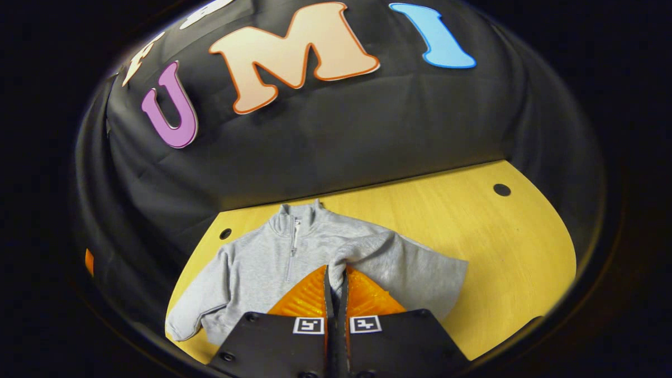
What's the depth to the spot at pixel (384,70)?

Somewhere near 31.9 cm.

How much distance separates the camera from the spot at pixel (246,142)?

The depth is 43.1 cm.

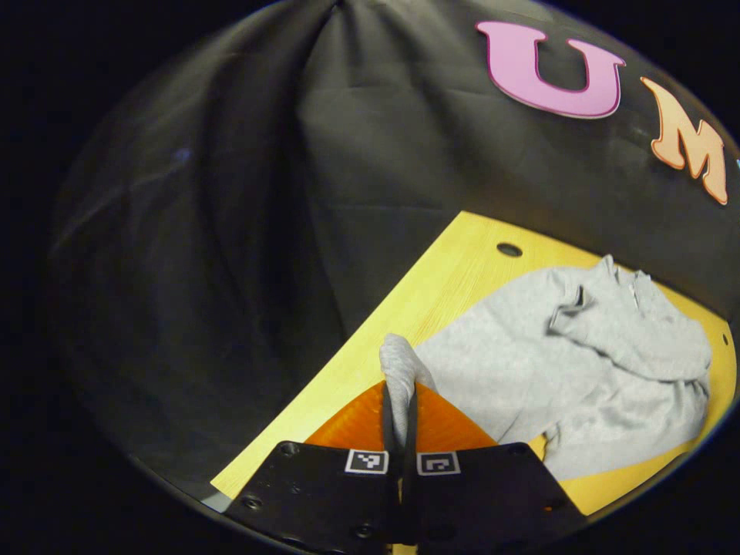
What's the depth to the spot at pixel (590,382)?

Somewhere near 16.4 cm.

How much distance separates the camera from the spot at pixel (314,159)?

The depth is 51.8 cm.

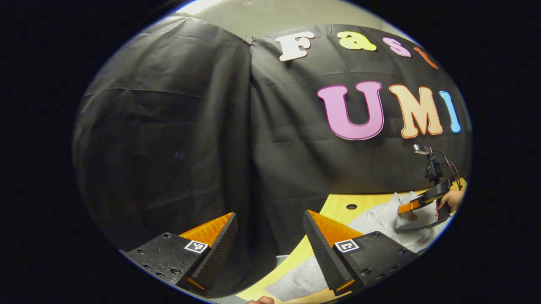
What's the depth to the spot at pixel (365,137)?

Somewhere near 51.0 cm.

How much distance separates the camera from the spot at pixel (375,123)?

The depth is 46.6 cm.

